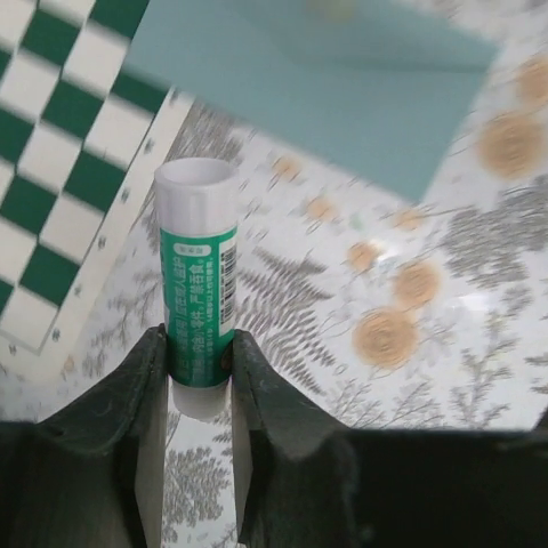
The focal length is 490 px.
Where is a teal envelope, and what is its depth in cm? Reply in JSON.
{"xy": [352, 74], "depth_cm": 31.7}
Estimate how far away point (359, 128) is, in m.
0.320
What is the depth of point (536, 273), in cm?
31.5
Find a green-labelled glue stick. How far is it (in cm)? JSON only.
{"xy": [196, 182], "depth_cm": 10.7}
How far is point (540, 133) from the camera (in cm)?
30.8
